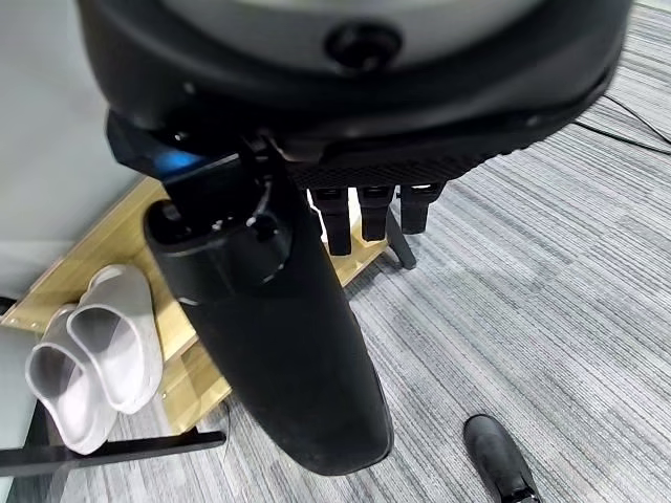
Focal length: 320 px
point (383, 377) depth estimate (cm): 62.4
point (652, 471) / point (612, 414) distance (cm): 8.5
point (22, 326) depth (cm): 48.6
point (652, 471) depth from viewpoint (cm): 45.0
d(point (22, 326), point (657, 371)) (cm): 99.0
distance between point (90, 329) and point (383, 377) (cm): 48.6
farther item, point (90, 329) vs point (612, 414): point (612, 414)
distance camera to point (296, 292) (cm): 6.1
